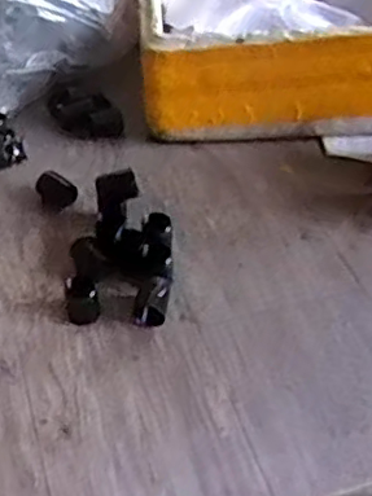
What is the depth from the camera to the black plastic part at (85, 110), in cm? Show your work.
Opposite edges: (47, 107), (124, 121)
Real span across the line of sight ≈ 7.1 cm
Span in pixels = √((124 - 47)² + (121 - 107)²) = 78 px
Focal length ≈ 740 px
Distance = focal length · real span / span in pixels = 740 · 7.1 / 78 = 67.4 cm
